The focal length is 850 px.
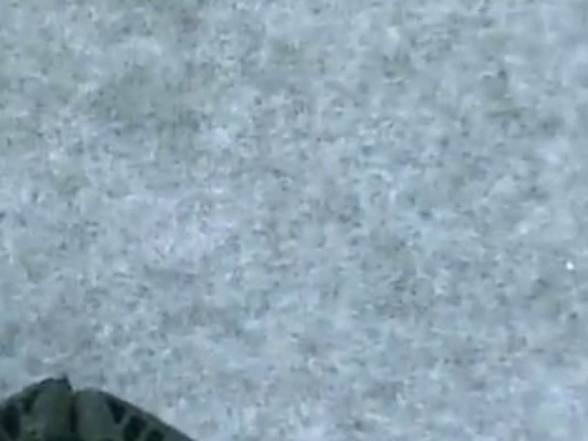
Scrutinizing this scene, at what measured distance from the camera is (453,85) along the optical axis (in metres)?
0.144

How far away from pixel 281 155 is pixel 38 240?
0.044 m

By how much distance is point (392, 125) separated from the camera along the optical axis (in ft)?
0.468

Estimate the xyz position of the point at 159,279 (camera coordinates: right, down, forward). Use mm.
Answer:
(-22, 10, 139)

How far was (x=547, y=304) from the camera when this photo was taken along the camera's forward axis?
13.7cm

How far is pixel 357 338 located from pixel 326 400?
0.036 ft

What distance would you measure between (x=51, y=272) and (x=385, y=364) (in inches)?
2.24

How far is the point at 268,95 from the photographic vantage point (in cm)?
14.4

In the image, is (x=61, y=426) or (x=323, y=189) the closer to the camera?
(x=61, y=426)

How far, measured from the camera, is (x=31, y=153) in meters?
0.143

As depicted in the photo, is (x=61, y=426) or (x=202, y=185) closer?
(x=61, y=426)

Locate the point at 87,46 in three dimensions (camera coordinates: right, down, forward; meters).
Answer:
(-0.036, -0.030, 0.146)

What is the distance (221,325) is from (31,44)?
60mm

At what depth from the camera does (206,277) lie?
0.139 meters

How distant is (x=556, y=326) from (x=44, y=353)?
0.268 ft

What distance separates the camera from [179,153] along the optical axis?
5.62 inches

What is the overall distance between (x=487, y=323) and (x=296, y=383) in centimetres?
3.1

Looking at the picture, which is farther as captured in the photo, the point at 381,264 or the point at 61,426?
the point at 381,264

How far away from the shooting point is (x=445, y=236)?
5.49 inches

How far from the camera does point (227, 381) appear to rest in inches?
5.36

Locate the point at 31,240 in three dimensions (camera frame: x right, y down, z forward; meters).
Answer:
(-0.045, 0.003, 0.141)
